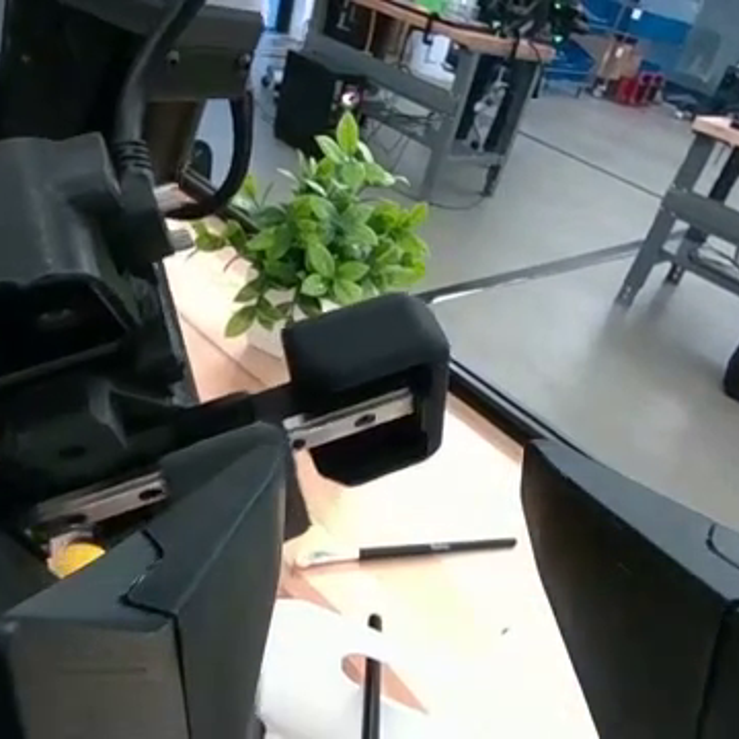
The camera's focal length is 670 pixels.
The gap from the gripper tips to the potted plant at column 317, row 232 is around 34 centimetres.
